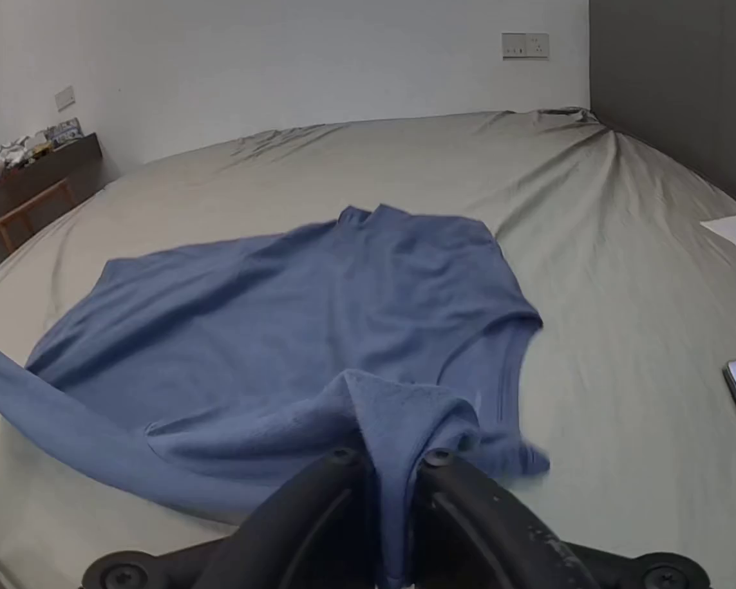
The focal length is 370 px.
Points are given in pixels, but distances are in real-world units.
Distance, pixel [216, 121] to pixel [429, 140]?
It's about 97.6 centimetres.
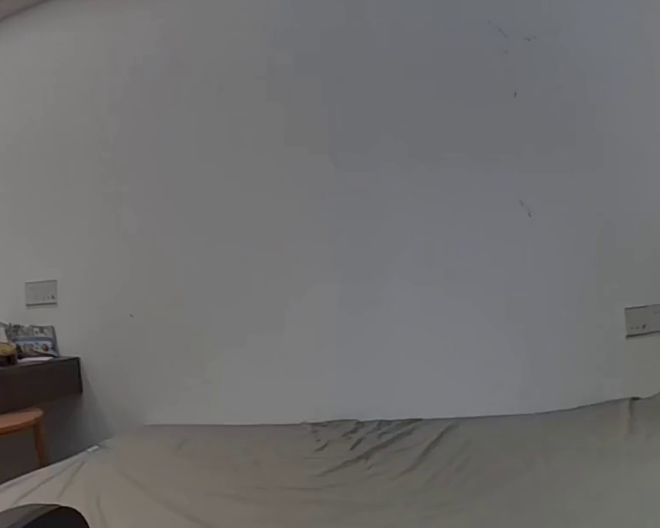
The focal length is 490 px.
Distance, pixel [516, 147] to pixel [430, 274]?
It's about 50.7 centimetres.
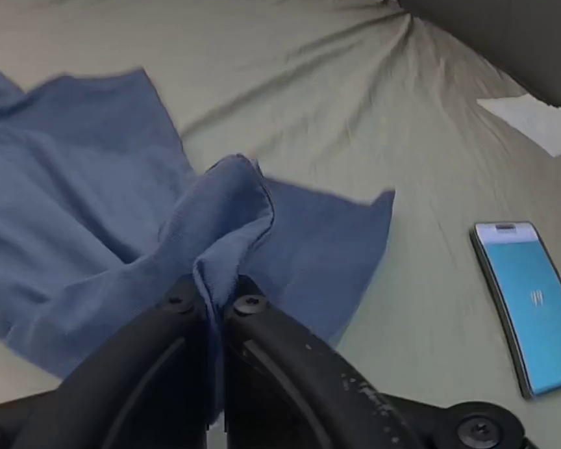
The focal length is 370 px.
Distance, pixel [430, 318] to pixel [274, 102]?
It's about 32.9 centimetres.
